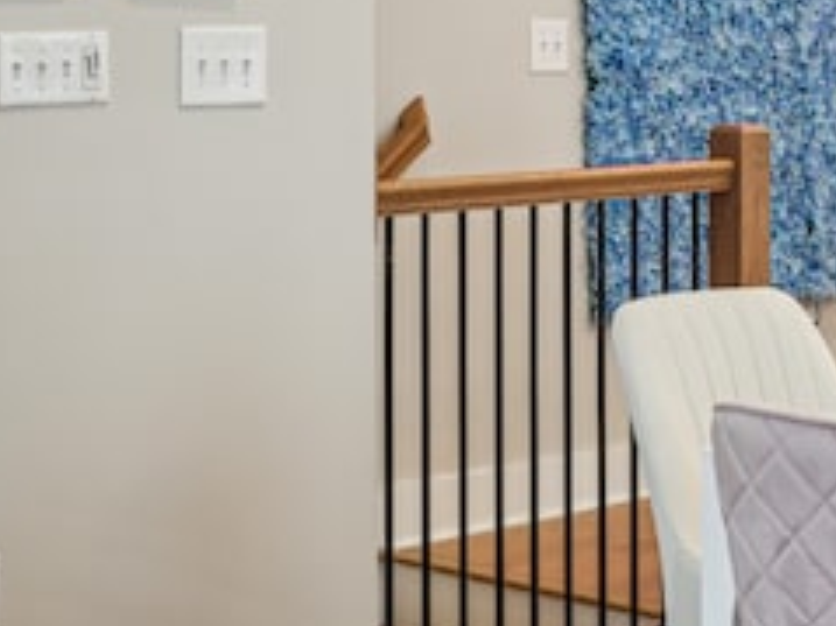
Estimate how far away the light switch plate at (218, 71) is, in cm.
382.8
